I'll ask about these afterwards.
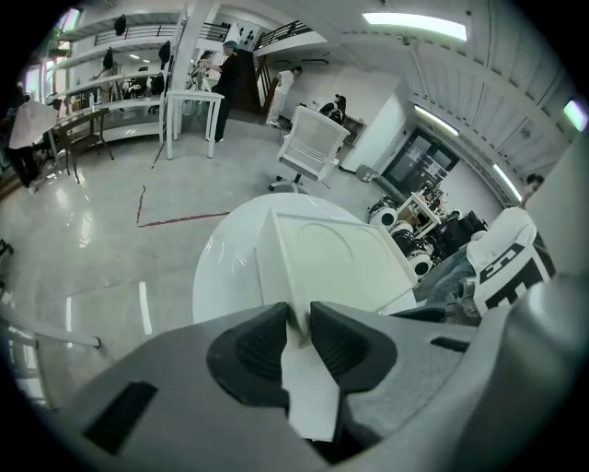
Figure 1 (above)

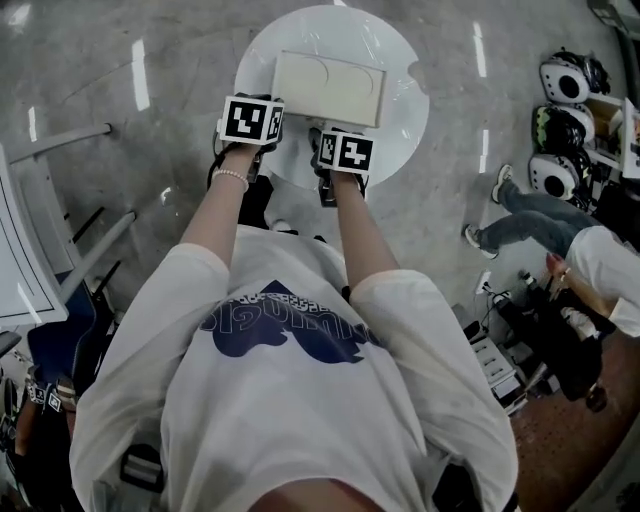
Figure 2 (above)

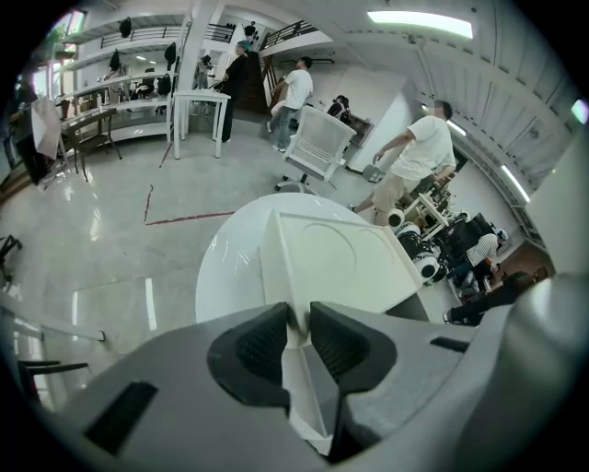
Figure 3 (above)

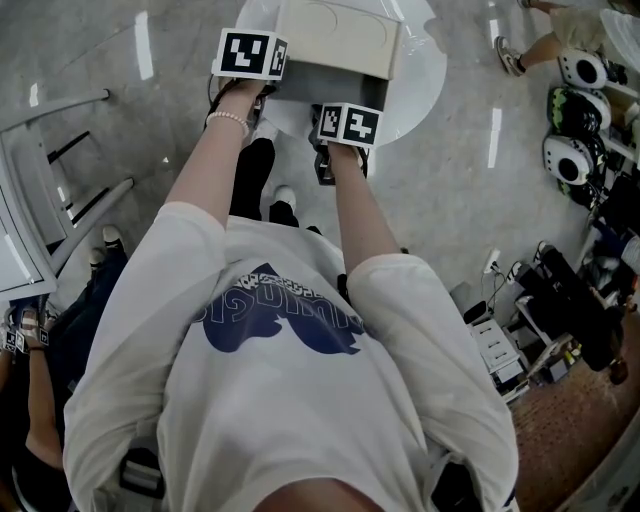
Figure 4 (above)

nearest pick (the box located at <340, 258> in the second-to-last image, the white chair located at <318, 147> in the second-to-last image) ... the box
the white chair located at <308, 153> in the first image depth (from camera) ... 118.5 centimetres
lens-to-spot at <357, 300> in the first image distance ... 12.3 centimetres
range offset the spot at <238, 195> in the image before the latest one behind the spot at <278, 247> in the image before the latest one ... 117.1 centimetres
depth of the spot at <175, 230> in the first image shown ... 84.9 centimetres
